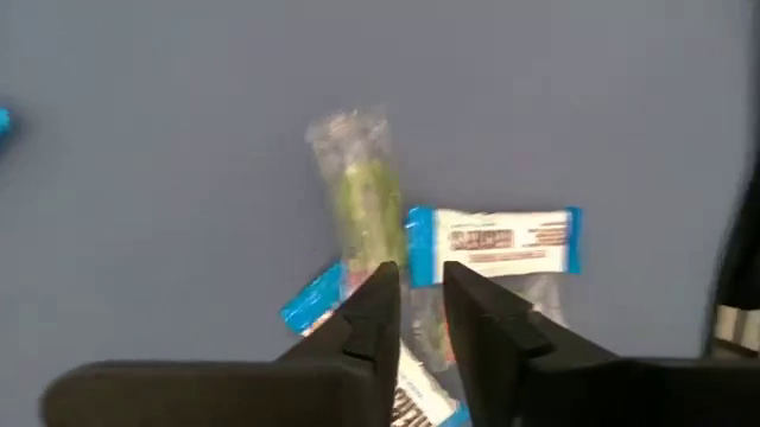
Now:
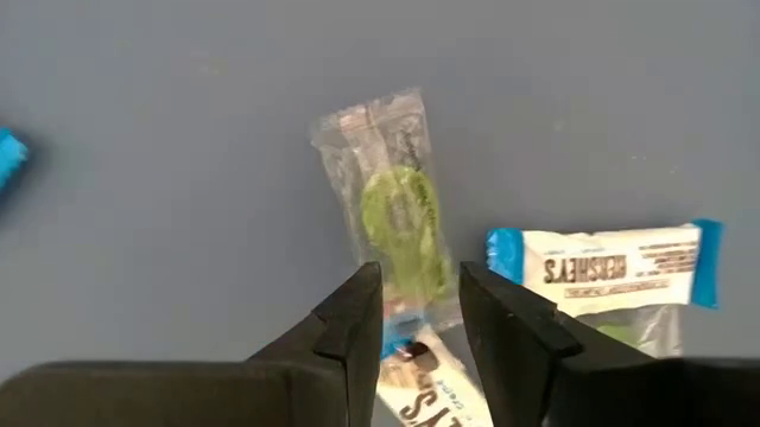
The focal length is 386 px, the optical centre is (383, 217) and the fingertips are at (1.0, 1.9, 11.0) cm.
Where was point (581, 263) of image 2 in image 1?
[479, 235]
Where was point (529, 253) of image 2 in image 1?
[440, 225]
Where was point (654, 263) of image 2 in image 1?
[535, 237]
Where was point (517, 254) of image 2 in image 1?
[431, 226]
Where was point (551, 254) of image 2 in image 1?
[456, 227]
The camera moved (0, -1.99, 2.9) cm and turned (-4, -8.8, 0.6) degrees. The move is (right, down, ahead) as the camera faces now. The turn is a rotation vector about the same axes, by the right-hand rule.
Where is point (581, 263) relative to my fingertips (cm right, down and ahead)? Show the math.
Same point in image 1: (479, 235)
Lens distortion: small
With the camera's turn undone = (479, 235) rotated by (4, 8.8, -0.6) degrees = (545, 207)
Shift in y = 207 - 263 = -56 px
Pixels from centre = 207 - 217 = -10 px
Depth = (focal length * move down - pixels from centre * move ahead) / shift = (386 * (-1.99) - (-10) * 2.9) / (-56) = (-768.14 - (-29)) / (-56) = -739.14 / (-56) = 13.2 cm
Right of the camera = (x - centre x) * depth / focal length = (581 - 383) * 13.2 / 386 = 6.8 cm
Down from the camera = (y - centre y) * depth / focal length = (263 - 217) * 13.2 / 386 = 1.6 cm
Offset = (right, down, depth) - fingertips = (6.8, 1.6, 13.2) - (1.0, 1.9, 11.0) = (5.8, -0.3, 2.2) cm
Would closing now pinch that exact spot? no
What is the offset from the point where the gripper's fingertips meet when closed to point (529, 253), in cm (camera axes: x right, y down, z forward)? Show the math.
Same point in image 1: (440, 225)
Lens distortion: small
With the camera's turn undone = (440, 225) rotated by (4, 8.8, -0.6) degrees = (503, 197)
Shift in y = 197 - 253 = -56 px
Pixels from centre = 197 - 217 = -20 px
Depth = (focal length * move down - pixels from centre * move ahead) / shift = (386 * (-1.99) - (-20) * 2.9) / (-56) = (-768.14 - (-58)) / (-56) = -710.14 / (-56) = 12.7 cm
Right of the camera = (x - centre x) * depth / focal length = (529 - 383) * 12.7 / 386 = 4.8 cm
Down from the camera = (y - centre y) * depth / focal length = (253 - 217) * 12.7 / 386 = 1.2 cm
Offset = (right, down, depth) - fingertips = (4.8, 1.2, 12.7) - (1.0, 1.9, 11.0) = (3.8, -0.7, 1.7) cm
Would closing now pinch that exact spot? no
